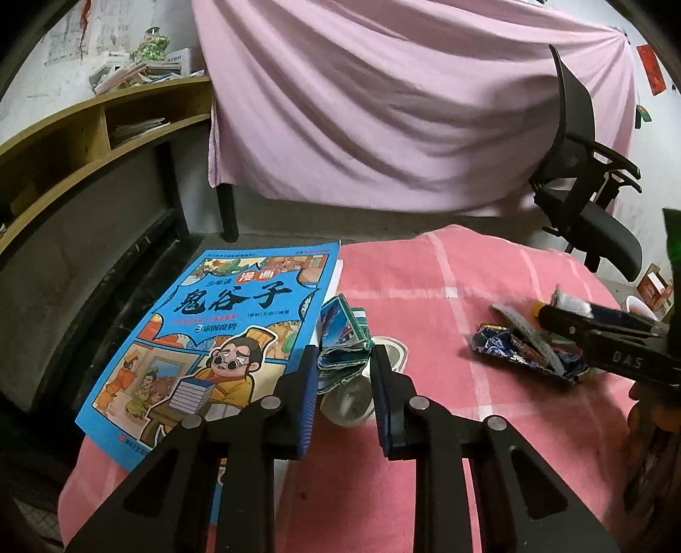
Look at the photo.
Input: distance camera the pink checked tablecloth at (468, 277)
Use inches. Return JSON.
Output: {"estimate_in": 8.0}
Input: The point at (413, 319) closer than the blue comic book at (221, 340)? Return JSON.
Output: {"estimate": false}
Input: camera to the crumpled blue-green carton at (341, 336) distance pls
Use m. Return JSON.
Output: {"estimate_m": 0.126}
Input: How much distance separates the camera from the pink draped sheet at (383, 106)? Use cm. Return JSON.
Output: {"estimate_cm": 66.3}
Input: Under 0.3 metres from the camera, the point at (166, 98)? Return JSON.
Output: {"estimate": false}
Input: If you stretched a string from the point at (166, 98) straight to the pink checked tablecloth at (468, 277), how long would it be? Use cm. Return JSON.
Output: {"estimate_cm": 93.9}
